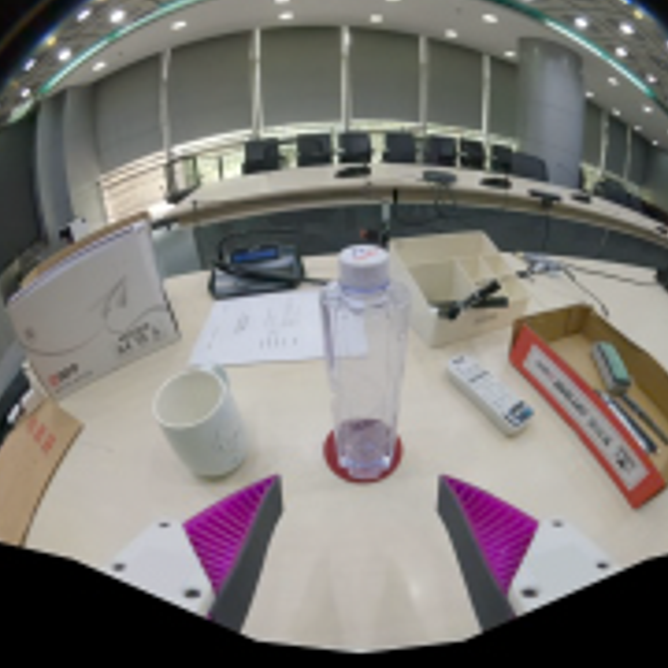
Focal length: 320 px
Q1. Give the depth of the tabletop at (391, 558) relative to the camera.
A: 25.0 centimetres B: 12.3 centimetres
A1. A

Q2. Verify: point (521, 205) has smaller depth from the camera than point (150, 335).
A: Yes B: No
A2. B

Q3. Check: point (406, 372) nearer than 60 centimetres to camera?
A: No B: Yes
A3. B

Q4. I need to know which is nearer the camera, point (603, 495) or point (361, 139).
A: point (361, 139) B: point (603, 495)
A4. B

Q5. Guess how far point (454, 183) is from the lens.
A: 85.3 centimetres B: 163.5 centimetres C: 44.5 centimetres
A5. B

